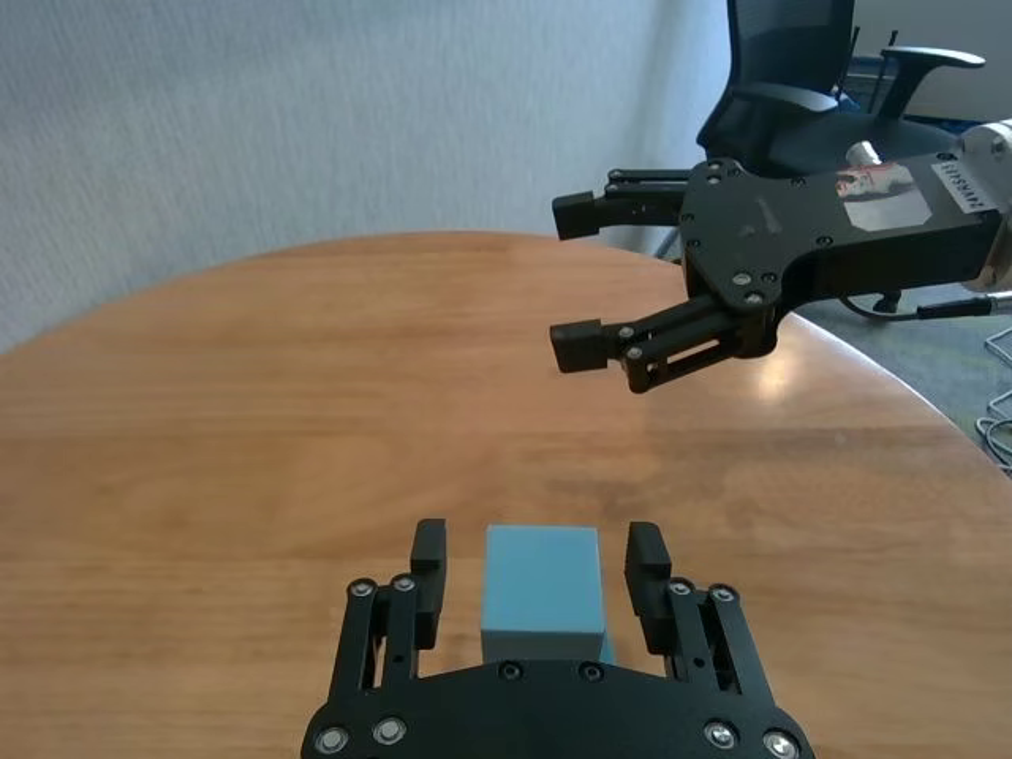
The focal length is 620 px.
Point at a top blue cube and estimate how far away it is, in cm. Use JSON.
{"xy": [541, 593], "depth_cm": 14.9}
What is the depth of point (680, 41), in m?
1.507
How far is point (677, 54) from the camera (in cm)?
151.0
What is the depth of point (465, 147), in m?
0.799
